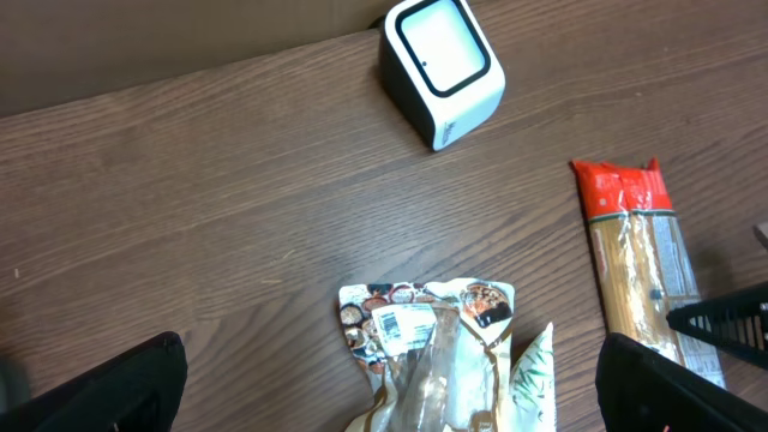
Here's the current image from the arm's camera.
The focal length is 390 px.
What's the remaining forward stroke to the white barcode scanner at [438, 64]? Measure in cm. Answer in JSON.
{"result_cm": 30.4}
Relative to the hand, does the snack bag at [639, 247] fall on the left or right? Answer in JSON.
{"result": "right"}
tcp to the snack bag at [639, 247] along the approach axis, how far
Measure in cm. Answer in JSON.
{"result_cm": 24.7}
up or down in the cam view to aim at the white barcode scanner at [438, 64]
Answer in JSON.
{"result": "up"}
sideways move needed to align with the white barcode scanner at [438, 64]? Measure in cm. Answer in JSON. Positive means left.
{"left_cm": -4.8}
